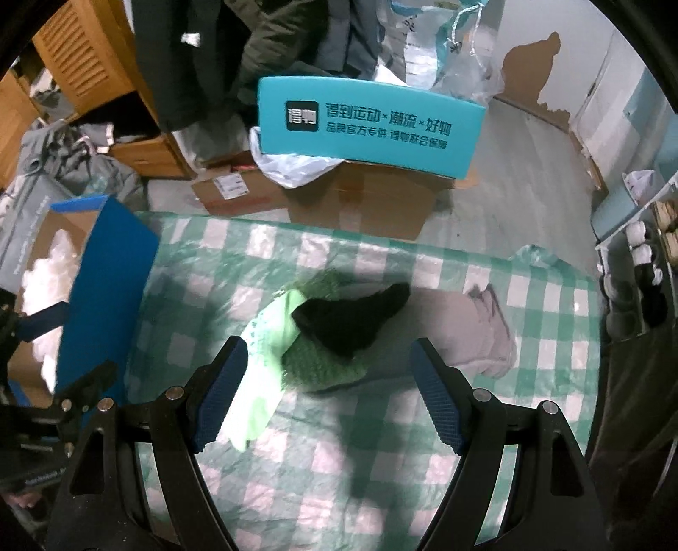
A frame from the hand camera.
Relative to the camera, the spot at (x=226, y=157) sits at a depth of 68.5 centimeters.
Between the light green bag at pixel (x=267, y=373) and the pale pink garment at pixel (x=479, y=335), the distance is 19.4 centimeters.
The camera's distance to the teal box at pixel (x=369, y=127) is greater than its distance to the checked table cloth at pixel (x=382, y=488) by 14.2 centimeters.
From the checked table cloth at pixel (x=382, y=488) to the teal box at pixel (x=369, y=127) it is 45.7 centimeters.
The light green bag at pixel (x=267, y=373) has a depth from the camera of 23.0 centimeters.
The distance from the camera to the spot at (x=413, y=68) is 28.4 centimeters.
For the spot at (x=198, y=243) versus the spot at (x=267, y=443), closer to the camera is the spot at (x=267, y=443).
